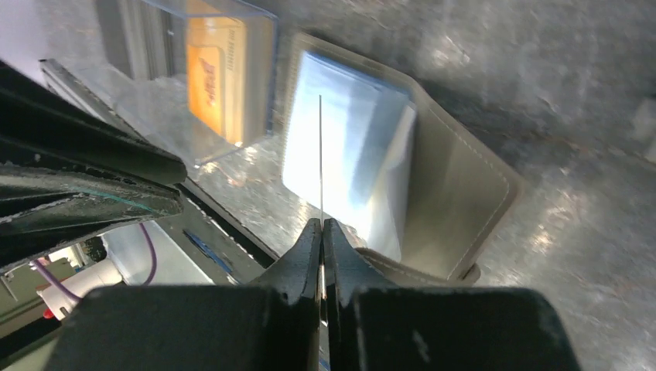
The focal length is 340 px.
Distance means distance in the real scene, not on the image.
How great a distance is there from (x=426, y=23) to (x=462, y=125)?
0.050m

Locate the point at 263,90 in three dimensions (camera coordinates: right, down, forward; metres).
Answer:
(-0.045, -0.068, 0.237)

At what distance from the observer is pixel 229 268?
40.9 centimetres

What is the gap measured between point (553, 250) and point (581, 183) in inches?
1.39

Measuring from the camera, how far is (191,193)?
1.326 ft

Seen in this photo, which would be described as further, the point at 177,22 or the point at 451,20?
the point at 177,22

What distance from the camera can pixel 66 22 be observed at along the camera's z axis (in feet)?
1.485

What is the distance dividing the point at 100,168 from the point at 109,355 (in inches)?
4.63

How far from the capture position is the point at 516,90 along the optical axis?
140 millimetres

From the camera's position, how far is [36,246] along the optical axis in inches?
5.29

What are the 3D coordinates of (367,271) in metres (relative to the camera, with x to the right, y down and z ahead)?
(0.011, 0.022, 0.088)

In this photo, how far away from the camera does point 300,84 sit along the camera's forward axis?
0.193 m

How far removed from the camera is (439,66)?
157 mm

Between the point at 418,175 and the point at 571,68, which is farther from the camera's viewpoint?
the point at 418,175

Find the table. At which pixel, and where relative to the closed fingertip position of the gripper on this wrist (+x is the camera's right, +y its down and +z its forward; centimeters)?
(573, 100), offset (9.7, -5.1, -2.1)

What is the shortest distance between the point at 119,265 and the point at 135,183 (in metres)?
0.899

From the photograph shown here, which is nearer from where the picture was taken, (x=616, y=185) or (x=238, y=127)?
(x=616, y=185)

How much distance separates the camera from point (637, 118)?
119 mm
